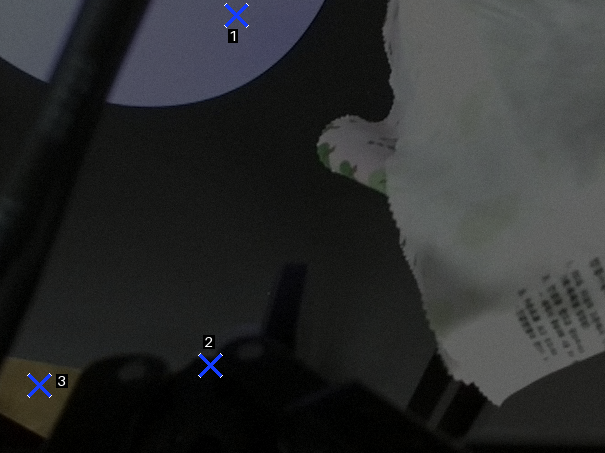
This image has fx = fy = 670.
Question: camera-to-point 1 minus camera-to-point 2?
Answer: 0.262 metres

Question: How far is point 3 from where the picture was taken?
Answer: 1.853 metres

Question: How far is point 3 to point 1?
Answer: 1.700 metres

